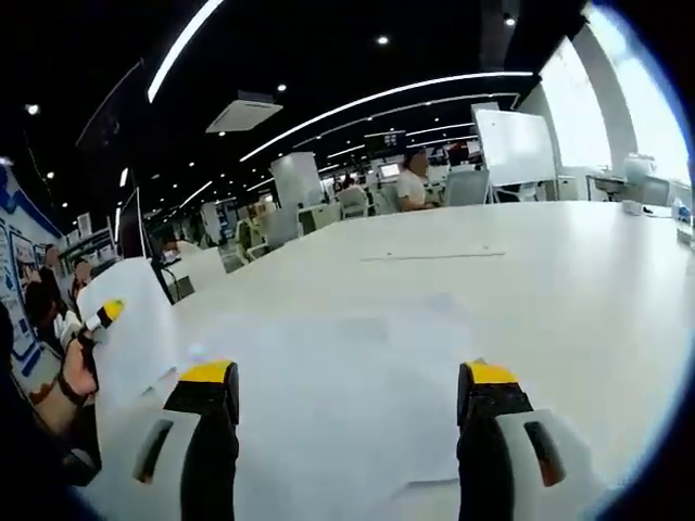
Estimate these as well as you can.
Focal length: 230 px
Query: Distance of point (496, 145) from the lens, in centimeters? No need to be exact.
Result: 127 cm
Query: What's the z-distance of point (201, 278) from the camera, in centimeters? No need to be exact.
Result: 183 cm
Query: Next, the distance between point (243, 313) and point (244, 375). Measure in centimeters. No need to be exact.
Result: 18 cm
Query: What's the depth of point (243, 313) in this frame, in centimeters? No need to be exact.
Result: 37 cm
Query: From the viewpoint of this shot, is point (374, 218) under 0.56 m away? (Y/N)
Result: N
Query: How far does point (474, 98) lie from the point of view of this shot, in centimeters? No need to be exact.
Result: 366 cm
